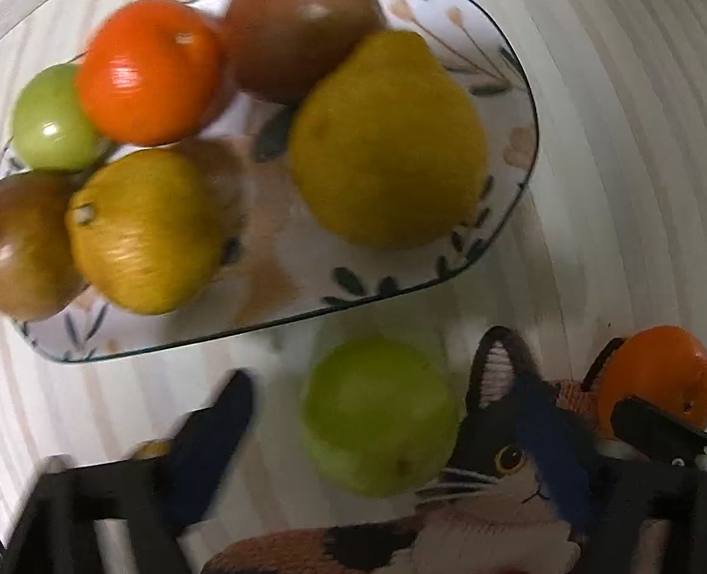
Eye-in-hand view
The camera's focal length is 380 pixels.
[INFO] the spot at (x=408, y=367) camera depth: 108 millimetres.
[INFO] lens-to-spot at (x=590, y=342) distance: 152 millimetres.
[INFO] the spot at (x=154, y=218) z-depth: 101 millimetres.
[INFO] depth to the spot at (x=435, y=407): 102 millimetres.
